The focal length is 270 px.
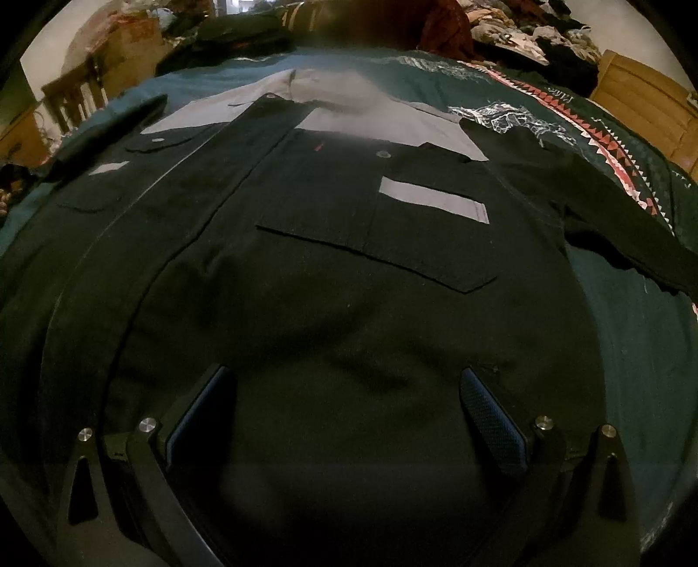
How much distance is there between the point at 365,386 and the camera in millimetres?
101

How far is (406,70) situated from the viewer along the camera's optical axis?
44.1cm

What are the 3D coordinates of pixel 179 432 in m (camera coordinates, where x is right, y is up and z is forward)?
(-0.051, -0.042, 0.062)

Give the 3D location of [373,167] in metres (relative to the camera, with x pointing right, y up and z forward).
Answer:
(0.019, 0.092, 0.183)

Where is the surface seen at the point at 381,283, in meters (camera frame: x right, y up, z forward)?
(0.016, 0.005, 0.124)

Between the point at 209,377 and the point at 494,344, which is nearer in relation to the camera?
the point at 209,377

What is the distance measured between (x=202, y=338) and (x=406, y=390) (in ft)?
0.292

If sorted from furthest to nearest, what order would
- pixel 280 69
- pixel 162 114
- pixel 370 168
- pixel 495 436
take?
pixel 280 69, pixel 162 114, pixel 370 168, pixel 495 436

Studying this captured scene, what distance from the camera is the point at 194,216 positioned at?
0.471 ft

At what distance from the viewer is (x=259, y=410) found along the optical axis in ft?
0.307

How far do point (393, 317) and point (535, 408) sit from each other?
0.081m

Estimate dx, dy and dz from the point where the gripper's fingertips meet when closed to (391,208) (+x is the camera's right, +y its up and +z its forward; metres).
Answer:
(0.025, 0.088, 0.027)

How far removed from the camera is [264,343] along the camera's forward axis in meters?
0.106

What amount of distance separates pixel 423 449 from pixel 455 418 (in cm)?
1.8

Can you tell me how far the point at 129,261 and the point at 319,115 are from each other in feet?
0.773

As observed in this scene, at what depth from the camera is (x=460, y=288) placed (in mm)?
125

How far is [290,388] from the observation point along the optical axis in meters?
0.099

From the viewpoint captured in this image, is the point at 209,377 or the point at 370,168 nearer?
the point at 209,377

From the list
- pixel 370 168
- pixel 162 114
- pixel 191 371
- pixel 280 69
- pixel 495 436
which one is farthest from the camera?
pixel 280 69

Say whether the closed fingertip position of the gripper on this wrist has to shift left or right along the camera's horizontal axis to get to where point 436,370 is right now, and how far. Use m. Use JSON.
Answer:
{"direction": "right", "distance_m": 0.036}

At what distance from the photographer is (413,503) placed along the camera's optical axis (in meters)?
0.072

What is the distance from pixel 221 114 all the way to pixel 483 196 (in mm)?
297

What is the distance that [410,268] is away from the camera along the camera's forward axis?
0.427 feet

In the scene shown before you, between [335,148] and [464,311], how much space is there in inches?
6.35

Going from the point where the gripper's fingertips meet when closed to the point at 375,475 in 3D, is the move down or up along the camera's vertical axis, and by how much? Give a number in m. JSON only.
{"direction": "down", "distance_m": 0.028}

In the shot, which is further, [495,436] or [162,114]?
[162,114]

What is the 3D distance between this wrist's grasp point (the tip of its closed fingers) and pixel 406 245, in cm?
7.0
